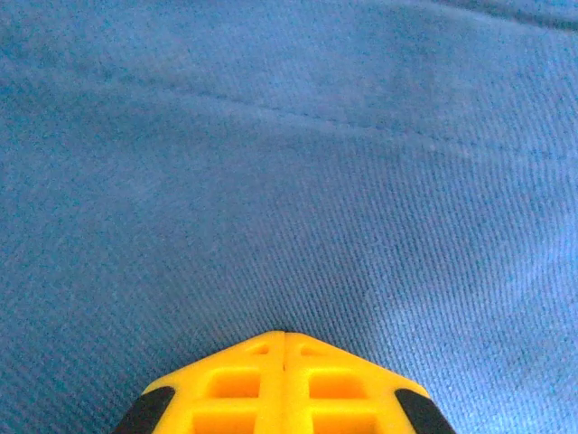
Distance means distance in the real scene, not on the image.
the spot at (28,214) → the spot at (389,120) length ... 9.2 cm
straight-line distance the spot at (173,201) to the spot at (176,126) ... 1.8 cm
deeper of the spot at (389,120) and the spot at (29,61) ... the spot at (389,120)
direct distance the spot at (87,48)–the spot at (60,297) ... 5.7 cm
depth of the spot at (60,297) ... 8.4 cm
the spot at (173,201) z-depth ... 8.7 cm
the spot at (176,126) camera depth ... 8.4 cm
